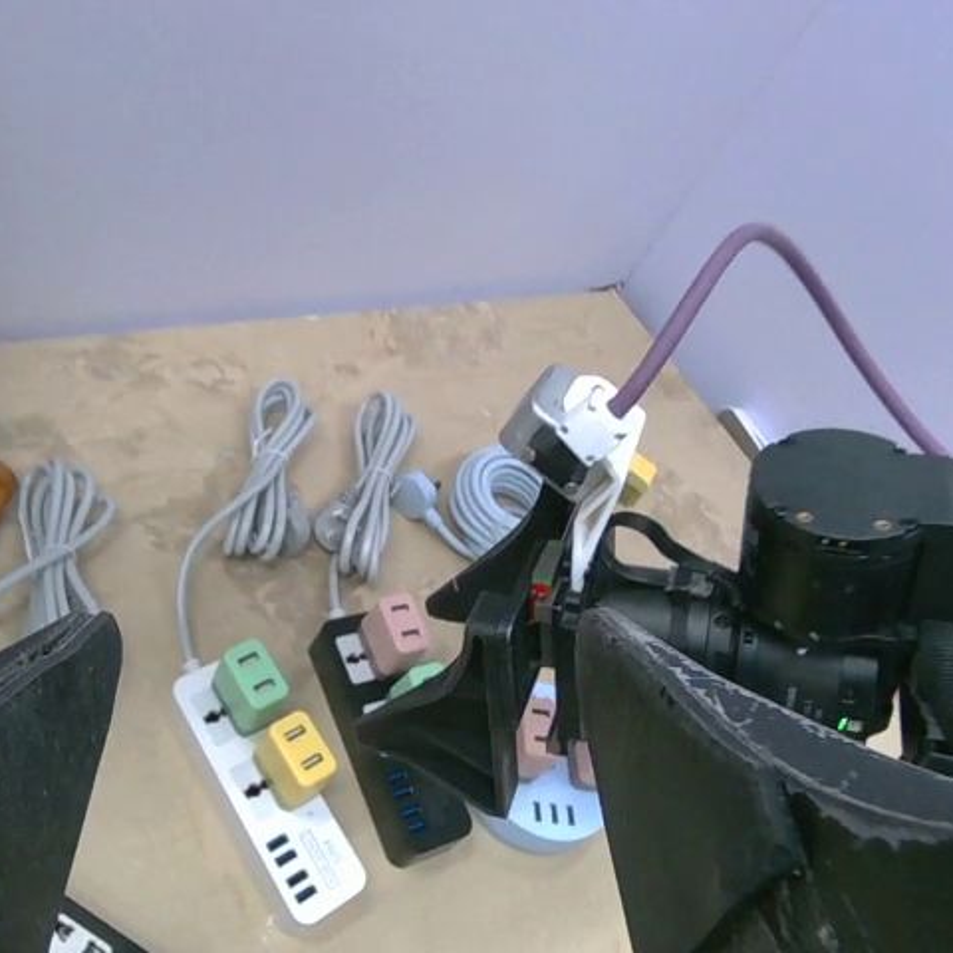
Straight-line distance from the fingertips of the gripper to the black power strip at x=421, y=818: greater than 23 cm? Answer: Yes
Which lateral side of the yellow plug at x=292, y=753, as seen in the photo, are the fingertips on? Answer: Right
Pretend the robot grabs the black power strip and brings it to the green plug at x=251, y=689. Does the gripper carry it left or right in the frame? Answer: Left
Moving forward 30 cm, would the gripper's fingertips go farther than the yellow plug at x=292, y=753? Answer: Yes
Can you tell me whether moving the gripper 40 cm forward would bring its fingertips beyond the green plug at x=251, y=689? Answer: Yes
